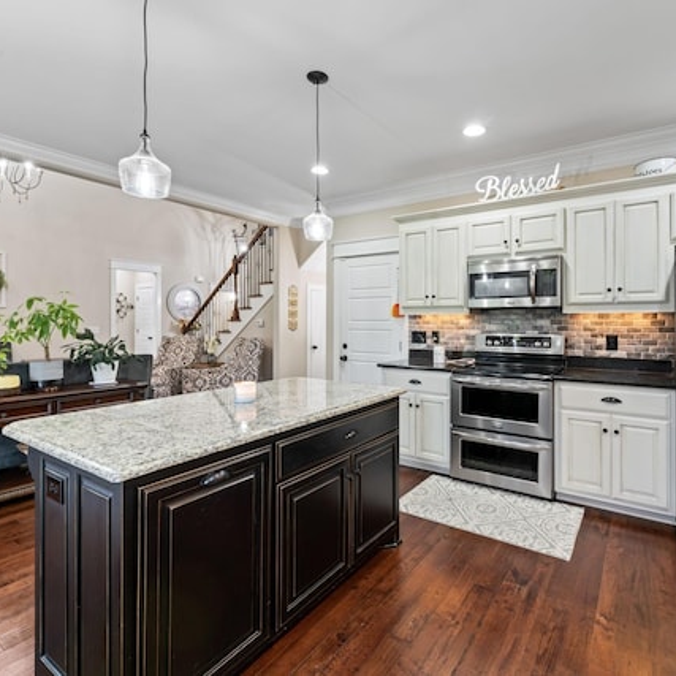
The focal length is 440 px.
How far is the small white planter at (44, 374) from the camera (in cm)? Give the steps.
Edge pixels: (28, 374), (64, 374)
True span ≈ 28.1 cm
Span in the image = 64 − 28 = 36 px
Depth = focal length × true span / span in the image = 440 × 28.1 / 36 = 343.4 cm
